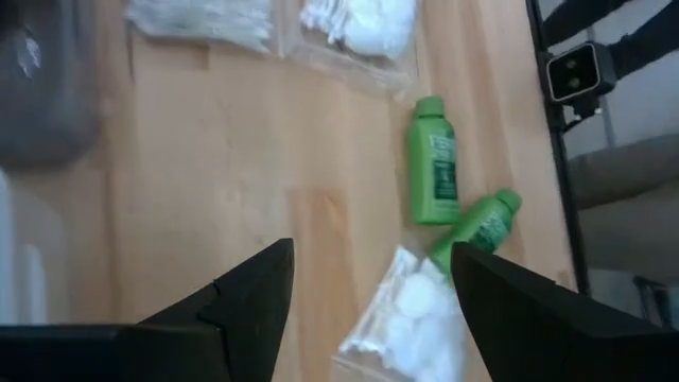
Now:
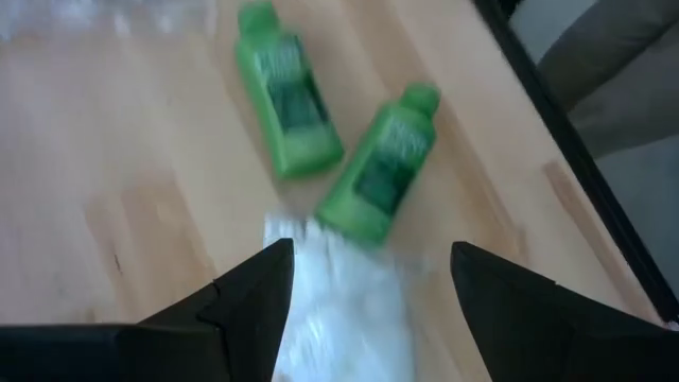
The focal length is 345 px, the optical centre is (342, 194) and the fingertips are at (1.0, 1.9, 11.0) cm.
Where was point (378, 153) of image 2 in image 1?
[480, 229]
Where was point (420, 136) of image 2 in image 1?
[504, 226]
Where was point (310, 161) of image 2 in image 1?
[441, 221]
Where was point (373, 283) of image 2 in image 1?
[452, 315]
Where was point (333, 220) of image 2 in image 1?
[442, 264]
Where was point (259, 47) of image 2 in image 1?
[435, 132]
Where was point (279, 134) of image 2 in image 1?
[429, 195]
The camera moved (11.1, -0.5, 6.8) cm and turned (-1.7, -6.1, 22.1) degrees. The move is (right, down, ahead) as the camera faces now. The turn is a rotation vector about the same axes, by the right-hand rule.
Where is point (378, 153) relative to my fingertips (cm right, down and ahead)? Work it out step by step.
In image 1: (480, 229)
Lens distortion: small
Corrected for the turn = (480, 229) rotated by (1.7, 6.1, -22.1) degrees = (525, 156)
Shift in x = 525 - 378 = 147 px
Pixels from centre = 525 - 342 = 183 px
Depth = (focal length · move right - pixels from centre · move ahead) / shift = (345 · 11.1 - 183 · 6.8) / 147 = (3829.5 - 1244.4) / 147 = 2585.1 / 147 = 17.6 cm
Right of the camera = (x - centre x) · depth / focal length = (378 - 342) · 17.6 / 345 = 1.8 cm
Down from the camera = (y - centre y) · depth / focal length = (153 - 194) · 17.6 / 345 = -2.1 cm
Offset = (right, down, depth) - fingertips = (1.8, -2.1, 17.6) - (1.0, 1.9, 11.0) = (0.8, -4.0, 6.6) cm
Between the fingers? no
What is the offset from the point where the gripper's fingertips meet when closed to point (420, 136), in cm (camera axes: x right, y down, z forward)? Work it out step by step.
In image 1: (504, 226)
Lens distortion: small
Corrected for the turn = (504, 226) rotated by (1.7, 6.1, -22.1) degrees = (549, 143)
Shift in x = 549 - 420 = 129 px
Pixels from centre = 549 - 342 = 207 px
Depth = (focal length · move right - pixels from centre · move ahead) / shift = (345 · 11.1 - 207 · 6.8) / 129 = (3829.5 - 1407.6) / 129 = 2421.9 / 129 = 18.8 cm
Right of the camera = (x - centre x) · depth / focal length = (420 - 342) · 18.8 / 345 = 4.3 cm
Down from the camera = (y - centre y) · depth / focal length = (136 - 194) · 18.8 / 345 = -3.2 cm
Offset = (right, down, depth) - fingertips = (4.3, -3.2, 18.8) - (1.0, 1.9, 11.0) = (3.3, -5.1, 7.8) cm
Between the fingers? no
